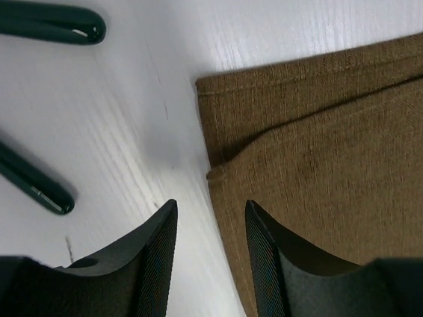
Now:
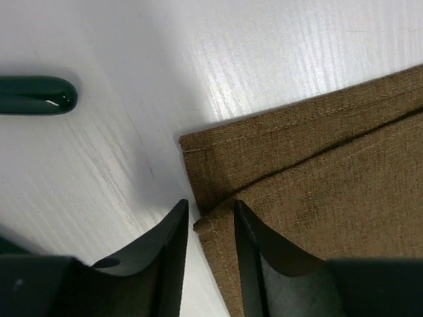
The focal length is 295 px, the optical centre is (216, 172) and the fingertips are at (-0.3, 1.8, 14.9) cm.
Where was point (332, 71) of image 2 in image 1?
[342, 30]
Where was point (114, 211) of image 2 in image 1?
[129, 147]
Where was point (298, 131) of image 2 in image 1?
[306, 85]
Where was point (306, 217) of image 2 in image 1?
[306, 171]
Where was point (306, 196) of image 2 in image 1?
[308, 150]
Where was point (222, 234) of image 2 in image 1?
[228, 181]
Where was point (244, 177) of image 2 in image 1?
[252, 126]
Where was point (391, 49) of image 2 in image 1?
[399, 13]
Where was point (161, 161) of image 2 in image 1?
[176, 101]
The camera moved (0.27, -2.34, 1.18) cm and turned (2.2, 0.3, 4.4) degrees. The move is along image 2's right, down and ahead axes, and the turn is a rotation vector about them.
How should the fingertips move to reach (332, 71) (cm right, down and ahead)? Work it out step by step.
Match in image 1: (342, 30)
Lens distortion: small
Without the rotation = (342, 30) rotated by (-2.2, -0.3, -4.4) degrees = (327, 35)
Parallax in y = 35 − 71 = -36 px
Pixels from centre = 35 − 172 = -137 px
Depth = (focal length × move down − pixels from centre × move ahead) ÷ parallax = (295 × (-2.34) − (-137) × 1.18) ÷ (-36) = (-690.3 − (-161.66)) ÷ (-36) = -528.64 ÷ (-36) = 14.7 cm
Right of the camera = (x − centre x) × depth ÷ focal length = (332 − 216) × 14.7 ÷ 295 = 5.8 cm
Down from the camera = (y − centre y) × depth ÷ focal length = (71 − 172) × 14.7 ÷ 295 = -5.0 cm
From the fingertips = (right, down, depth) − fingertips = (5.8, -5.0, 14.7) − (-0.3, 1.8, 14.9) = (6.1, -6.8, -0.2) cm
Between the fingers? no
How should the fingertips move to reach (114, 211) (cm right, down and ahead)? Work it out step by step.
Match in image 1: (129, 147)
Lens distortion: small
Without the rotation = (129, 147) rotated by (-2.2, -0.3, -4.4) degrees = (126, 165)
Parallax in y = 165 − 211 = -46 px
Pixels from centre = 165 − 172 = -7 px
Depth = (focal length × move down − pixels from centre × move ahead) ÷ parallax = (295 × (-2.34) − (-7) × 1.18) ÷ (-46) = (-690.3 − (-8.26)) ÷ (-46) = -682.04 ÷ (-46) = 14.8 cm
Right of the camera = (x − centre x) × depth ÷ focal length = (114 − 216) × 14.8 ÷ 295 = -5.1 cm
Down from the camera = (y − centre y) × depth ÷ focal length = (211 − 172) × 14.8 ÷ 295 = 2.0 cm
From the fingertips = (right, down, depth) − fingertips = (-5.1, 2.0, 14.8) − (-0.3, 1.8, 14.9) = (-4.8, 0.2, -0.1) cm
Between the fingers? maybe
